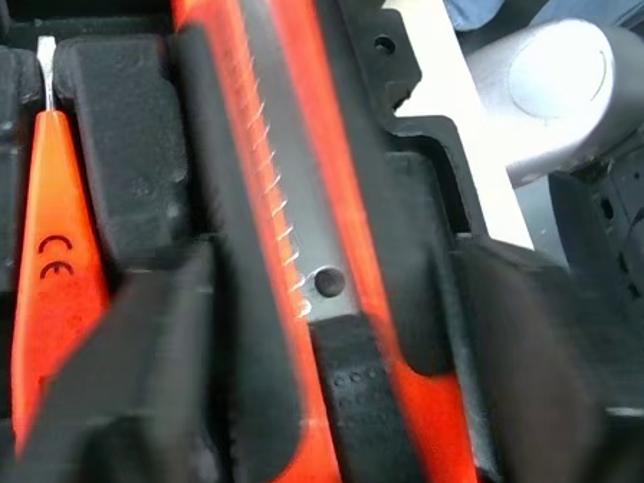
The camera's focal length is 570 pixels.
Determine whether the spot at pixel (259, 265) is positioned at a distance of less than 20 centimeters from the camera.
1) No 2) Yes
2)
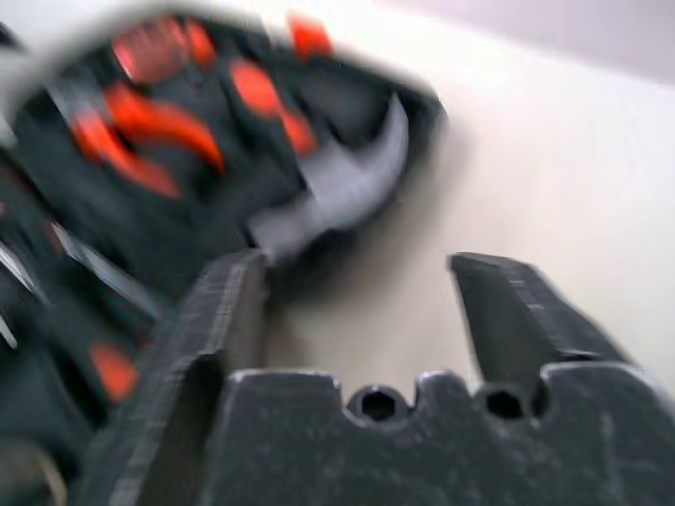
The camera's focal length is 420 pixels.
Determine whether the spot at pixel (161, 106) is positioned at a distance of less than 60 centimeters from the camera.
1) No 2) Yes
2)
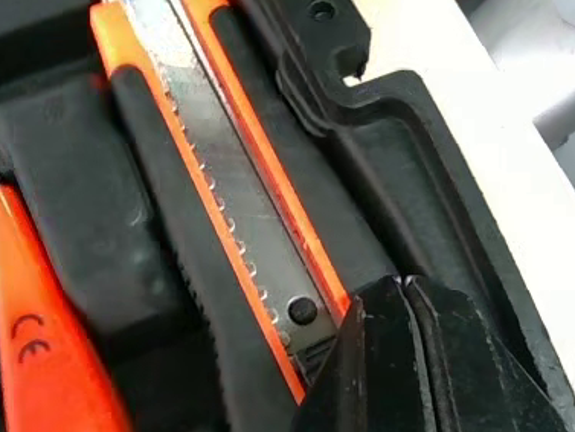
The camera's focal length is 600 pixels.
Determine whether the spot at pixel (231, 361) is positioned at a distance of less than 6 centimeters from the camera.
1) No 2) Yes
1)
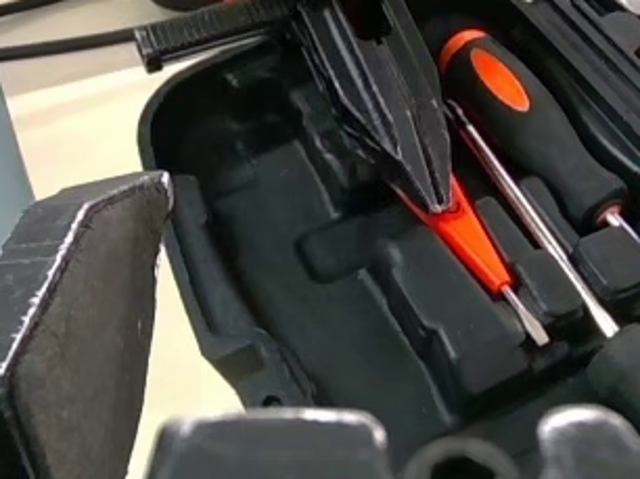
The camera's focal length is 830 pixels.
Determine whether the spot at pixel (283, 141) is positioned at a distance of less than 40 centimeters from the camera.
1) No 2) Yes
2)
